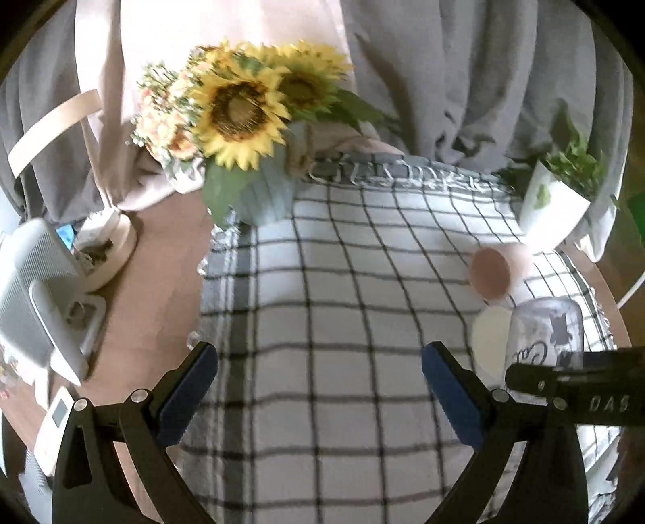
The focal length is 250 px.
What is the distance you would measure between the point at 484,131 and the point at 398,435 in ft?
1.694

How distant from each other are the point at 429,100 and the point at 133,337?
0.595 meters

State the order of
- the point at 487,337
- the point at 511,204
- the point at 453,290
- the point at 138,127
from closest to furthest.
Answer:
1. the point at 138,127
2. the point at 487,337
3. the point at 453,290
4. the point at 511,204

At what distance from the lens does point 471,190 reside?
0.451 metres

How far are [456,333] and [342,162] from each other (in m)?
0.357

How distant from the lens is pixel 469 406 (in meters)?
0.062

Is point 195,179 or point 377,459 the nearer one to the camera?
point 377,459

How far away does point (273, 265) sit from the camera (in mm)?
324

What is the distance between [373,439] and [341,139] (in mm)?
483

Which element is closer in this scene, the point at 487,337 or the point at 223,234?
the point at 487,337

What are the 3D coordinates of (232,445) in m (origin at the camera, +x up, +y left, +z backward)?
(-0.162, 0.082, -0.182)

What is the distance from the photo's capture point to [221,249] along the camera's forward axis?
34.4 centimetres

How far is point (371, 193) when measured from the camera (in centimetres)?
43.9

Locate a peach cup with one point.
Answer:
(494,272)

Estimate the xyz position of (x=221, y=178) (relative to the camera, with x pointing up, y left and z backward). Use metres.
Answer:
(0.098, 0.102, -0.230)

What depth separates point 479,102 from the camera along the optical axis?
1.012 feet

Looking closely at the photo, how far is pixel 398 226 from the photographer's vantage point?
0.378 metres

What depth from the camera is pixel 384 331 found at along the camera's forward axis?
262 mm
